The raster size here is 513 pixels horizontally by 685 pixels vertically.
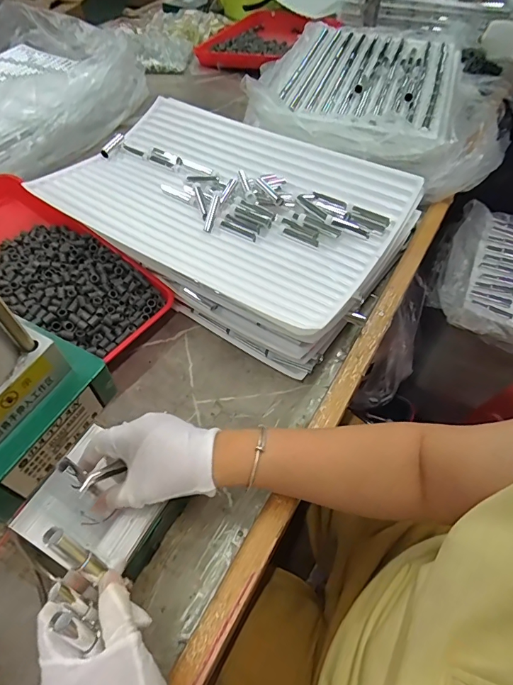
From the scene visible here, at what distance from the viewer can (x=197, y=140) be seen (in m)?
0.703

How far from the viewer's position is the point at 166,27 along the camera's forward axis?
125.4 centimetres

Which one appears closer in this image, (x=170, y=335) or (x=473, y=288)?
(x=170, y=335)

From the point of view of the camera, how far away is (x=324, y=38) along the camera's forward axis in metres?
0.944

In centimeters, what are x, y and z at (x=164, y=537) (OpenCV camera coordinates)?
(-9.6, 20.4, 43.1)

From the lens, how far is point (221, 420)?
1.665ft

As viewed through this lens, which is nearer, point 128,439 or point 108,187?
point 128,439

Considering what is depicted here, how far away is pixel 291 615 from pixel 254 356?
0.323 m

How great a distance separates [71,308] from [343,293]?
0.361m

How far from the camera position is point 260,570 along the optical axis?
39.1 cm

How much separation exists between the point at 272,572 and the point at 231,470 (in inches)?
9.13

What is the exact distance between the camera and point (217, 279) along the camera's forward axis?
19.71 inches

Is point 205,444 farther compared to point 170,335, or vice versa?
point 170,335

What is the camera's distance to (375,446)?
1.208ft

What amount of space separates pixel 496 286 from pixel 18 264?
0.882 meters

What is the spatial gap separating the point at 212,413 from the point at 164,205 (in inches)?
12.57

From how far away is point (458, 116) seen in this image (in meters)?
0.920

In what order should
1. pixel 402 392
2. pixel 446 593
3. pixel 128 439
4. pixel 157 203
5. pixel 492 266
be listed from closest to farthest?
pixel 446 593, pixel 128 439, pixel 157 203, pixel 492 266, pixel 402 392

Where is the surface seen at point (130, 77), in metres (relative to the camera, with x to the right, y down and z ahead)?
(-0.300, -0.628, 0.978)

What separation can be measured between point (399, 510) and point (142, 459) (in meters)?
0.233

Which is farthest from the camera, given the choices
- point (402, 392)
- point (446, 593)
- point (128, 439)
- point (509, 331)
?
point (402, 392)

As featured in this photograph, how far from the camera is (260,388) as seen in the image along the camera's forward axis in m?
0.534

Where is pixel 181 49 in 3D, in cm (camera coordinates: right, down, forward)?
(-20.5, -80.3, 113.0)
